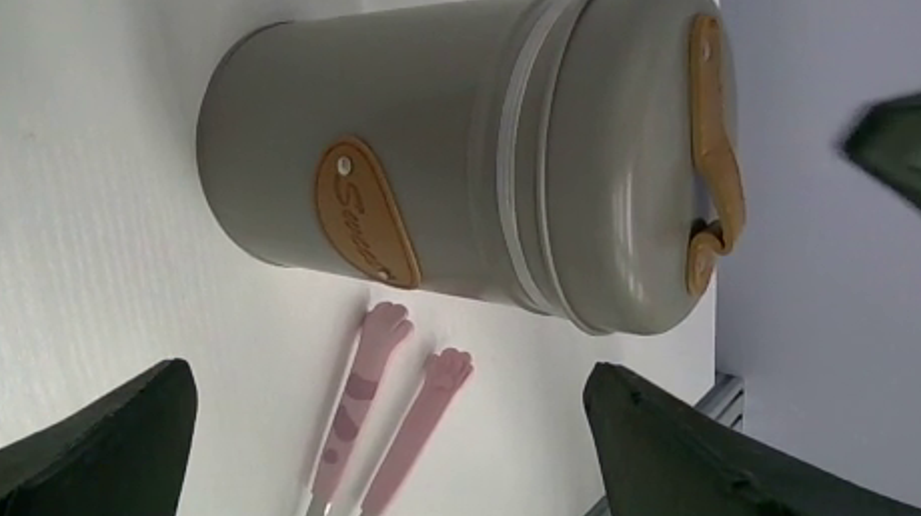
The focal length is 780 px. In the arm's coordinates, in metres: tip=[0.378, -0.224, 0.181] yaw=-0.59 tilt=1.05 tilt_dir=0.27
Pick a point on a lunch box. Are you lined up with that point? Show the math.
Lunch box: at (443, 173)
Spot straight below the gripper: (17, 284)
Gap right in the picture: about 0.070 m
Gap up in the picture: about 0.040 m
Picture right, in the arm's axes = (cos(yaw), sin(yaw)) = (cos(-0.59), sin(-0.59)) = (0.831, -0.556)
Picture up, in the arm's axes = (-sin(yaw), cos(yaw)) = (0.556, 0.831)
Move = gap right * picture right + gap up * picture up = 0.070 * (0.831, -0.556) + 0.040 * (0.556, 0.831) = (0.080, -0.006) m
Target = tip + move = (0.378, -0.224) + (0.080, -0.006) = (0.458, -0.230) m
Length of the move = sqrt(0.080^2 + (-0.006)^2) = 0.080 m
Lined up (within 0.02 m)? 0.080 >= 0.02, so no
